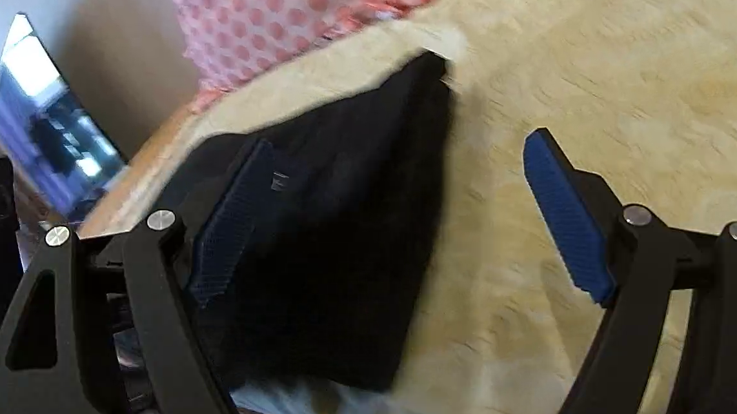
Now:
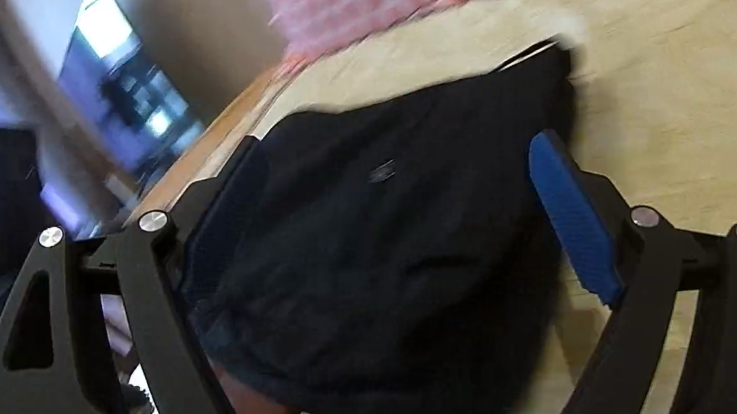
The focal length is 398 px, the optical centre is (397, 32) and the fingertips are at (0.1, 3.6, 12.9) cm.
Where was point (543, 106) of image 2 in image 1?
[403, 110]
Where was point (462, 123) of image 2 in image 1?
[356, 132]
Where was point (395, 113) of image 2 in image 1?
[290, 129]
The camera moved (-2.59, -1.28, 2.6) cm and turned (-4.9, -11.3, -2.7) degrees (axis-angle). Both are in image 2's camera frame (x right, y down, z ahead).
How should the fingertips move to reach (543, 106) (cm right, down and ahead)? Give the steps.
In image 1: (403, 110)
Lens distortion: too large to triangulate
Depth ≈ 20.7 cm
Right of the camera ≈ 8.1 cm
Down from the camera ≈ 4.1 cm
Offset = (right, down, depth) − fingertips = (8.1, 4.1, 20.7) − (0.1, 3.6, 12.9) = (8.0, 0.5, 7.8) cm
Between the fingers? no
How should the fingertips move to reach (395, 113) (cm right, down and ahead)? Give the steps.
In image 1: (290, 129)
Lens distortion: too large to triangulate
Depth ≈ 30.0 cm
Right of the camera = (x − centre x) × depth / focal length = (395 − 397) × 30.0 / 398 = -0.2 cm
Down from the camera = (y − centre y) × depth / focal length = (113 − 32) × 30.0 / 398 = 6.1 cm
Offset = (right, down, depth) − fingertips = (-0.2, 6.1, 30.0) − (0.1, 3.6, 12.9) = (-0.3, 2.5, 17.1) cm
Between the fingers? no
